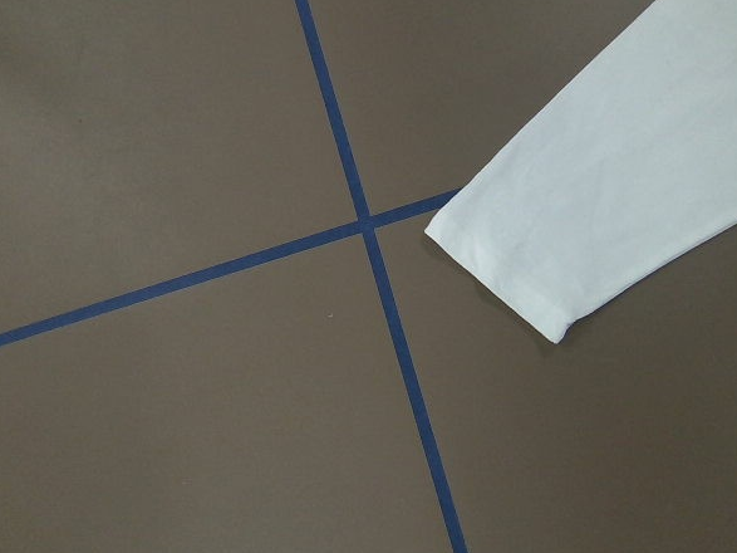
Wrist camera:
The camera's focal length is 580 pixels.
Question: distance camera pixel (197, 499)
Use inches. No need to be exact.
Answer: 18 in

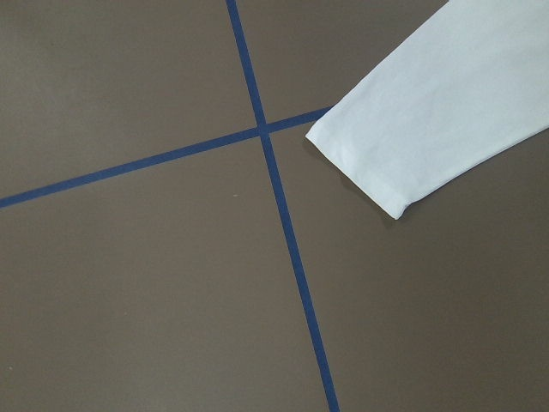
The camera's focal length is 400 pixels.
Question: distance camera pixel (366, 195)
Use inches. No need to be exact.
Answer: 16 in

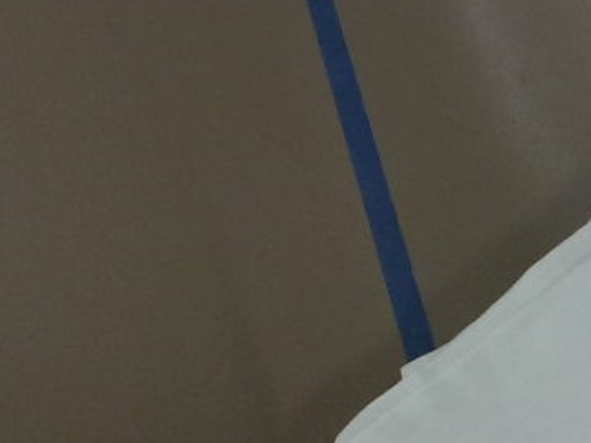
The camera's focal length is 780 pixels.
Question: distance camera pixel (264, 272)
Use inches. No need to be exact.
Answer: 11 in

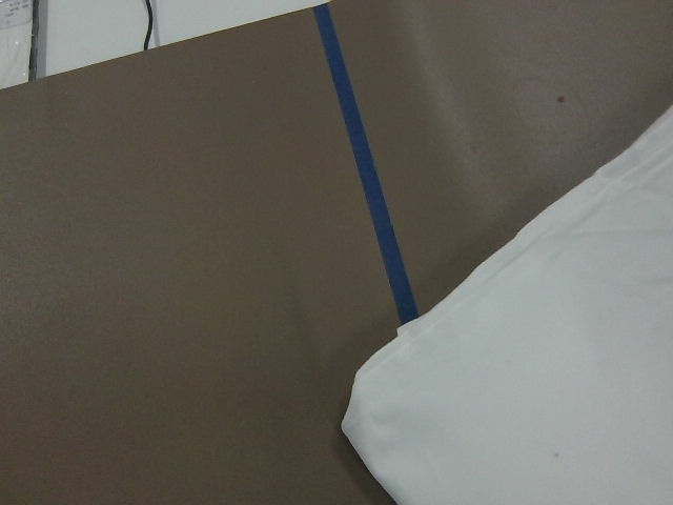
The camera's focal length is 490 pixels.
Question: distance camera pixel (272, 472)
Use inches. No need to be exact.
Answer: 9 in

